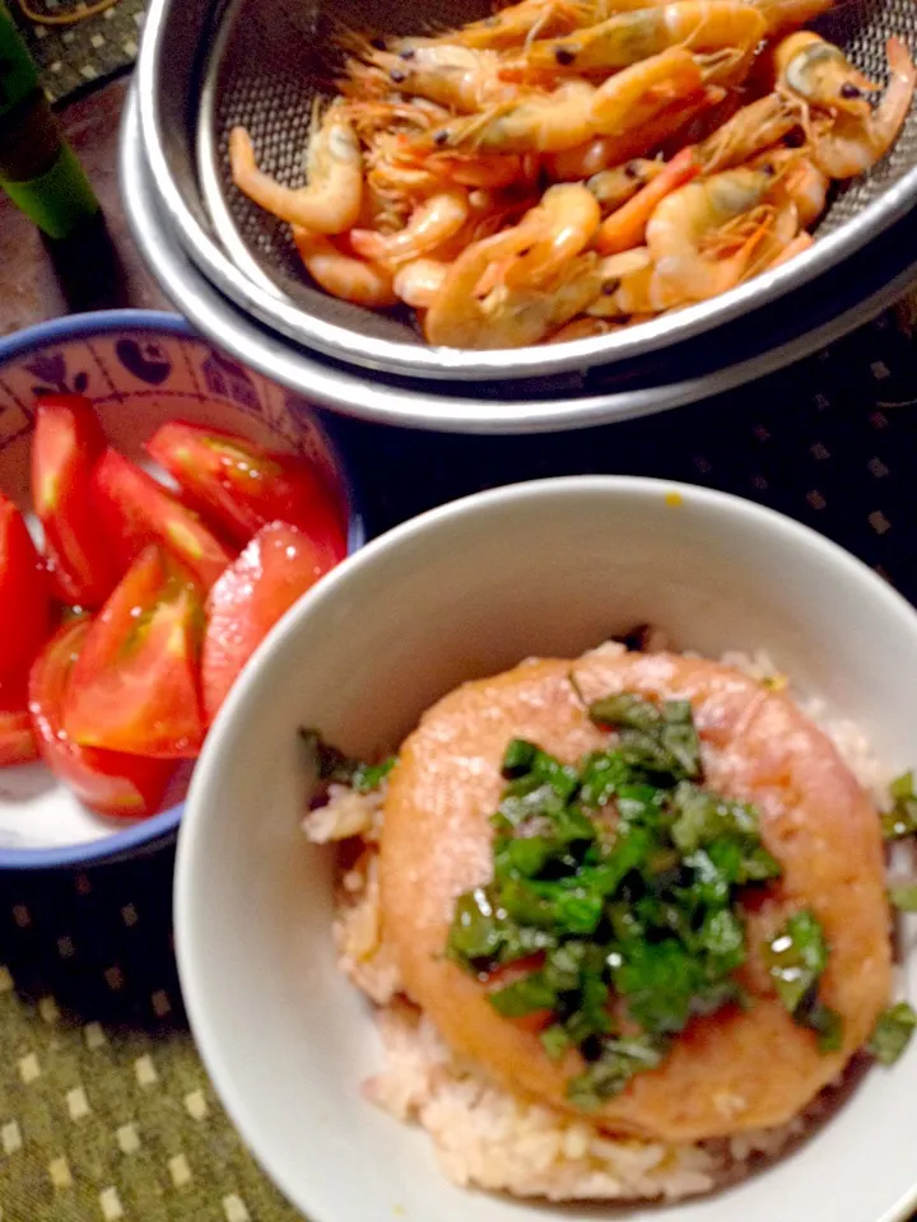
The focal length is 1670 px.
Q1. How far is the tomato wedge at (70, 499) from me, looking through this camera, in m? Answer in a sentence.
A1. From the lens, the tomato wedge at (70, 499) is about 0.366 meters away.

